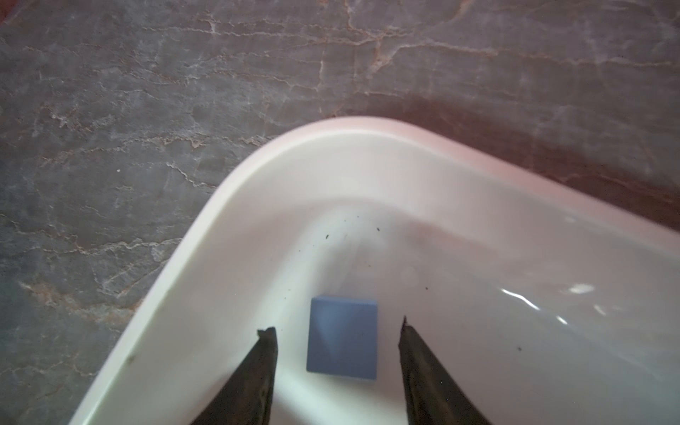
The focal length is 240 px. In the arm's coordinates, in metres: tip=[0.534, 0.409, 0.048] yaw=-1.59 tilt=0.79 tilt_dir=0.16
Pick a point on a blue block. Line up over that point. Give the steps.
Blue block: at (343, 319)
Spot straight below the gripper: (340, 340)
Offset right in the image: about 0.002 m
Offset up in the image: about 0.008 m
Image right, in the arm's axes = (cos(yaw), sin(yaw)) = (cos(-1.59), sin(-1.59)) = (-0.019, -1.000)
Image up, in the arm's axes = (-sin(yaw), cos(yaw)) = (1.000, -0.019)
Move = offset right * image right + offset up * image up = 0.002 * (-0.019, -1.000) + 0.008 * (1.000, -0.019) = (0.008, -0.002) m
Goal = tip + move = (0.534, 0.409) + (0.008, -0.002) = (0.542, 0.407) m
Distance to move = sqrt(0.008^2 + (-0.002)^2) = 0.008 m
Lined up to begin with (within 0.02 m)? 0.008 < 0.02, so yes
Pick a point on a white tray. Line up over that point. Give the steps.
White tray: at (532, 281)
Spot straight below the gripper: (340, 340)
Offset right in the image: about 0.082 m
Offset up in the image: about 0.024 m
Image right, in the arm's axes = (cos(yaw), sin(yaw)) = (cos(-1.59), sin(-1.59)) = (-0.019, -1.000)
Image up, in the arm's axes = (-sin(yaw), cos(yaw)) = (1.000, -0.019)
Move = offset right * image right + offset up * image up = 0.082 * (-0.019, -1.000) + 0.024 * (1.000, -0.019) = (0.022, -0.082) m
Goal = tip + move = (0.534, 0.409) + (0.022, -0.082) = (0.556, 0.327) m
Distance to move = sqrt(0.022^2 + (-0.082)^2) = 0.085 m
Lined up to begin with (within 0.02 m)? 0.085 >= 0.02, so no
